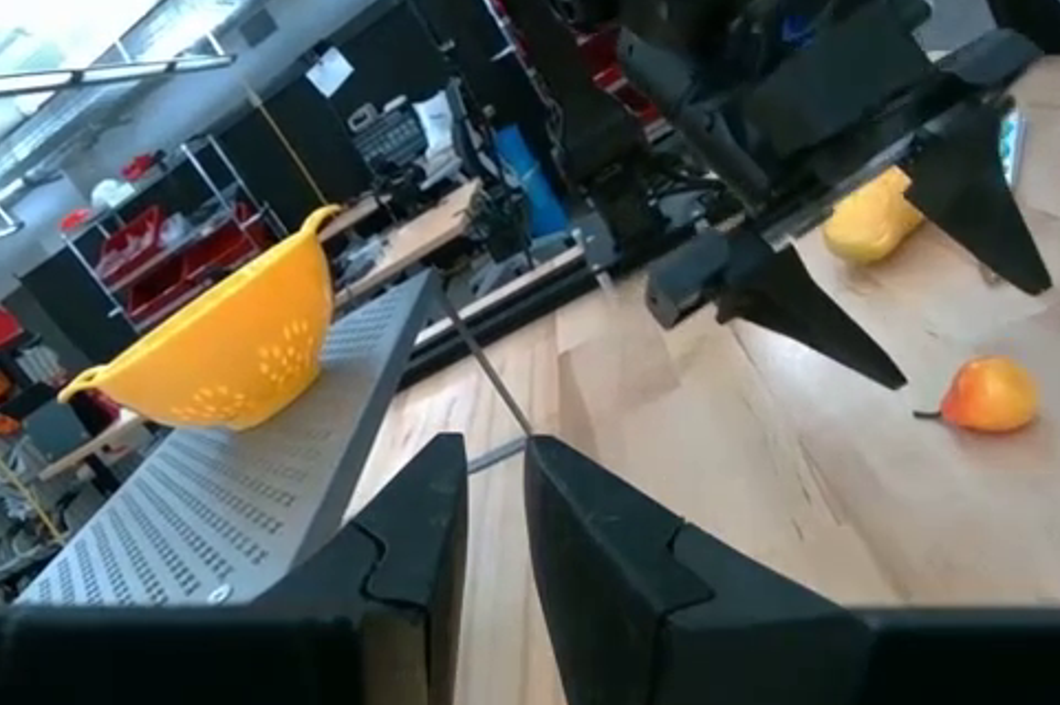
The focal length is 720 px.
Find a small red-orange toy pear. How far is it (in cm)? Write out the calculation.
Position in the image: (992, 395)
Opposite edges: (976, 360), (976, 428)
Size in pixels = 428 − 360 = 68 px
Actual size ≈ 3.0 cm
Depth = focal length × actual size / size in pixels = 720 × 3.0 / 68 = 31.8 cm
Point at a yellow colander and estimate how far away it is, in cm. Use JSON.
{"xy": [223, 364], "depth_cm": 36.1}
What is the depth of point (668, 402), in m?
0.482
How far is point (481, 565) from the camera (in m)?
0.443
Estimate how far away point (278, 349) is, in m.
0.377
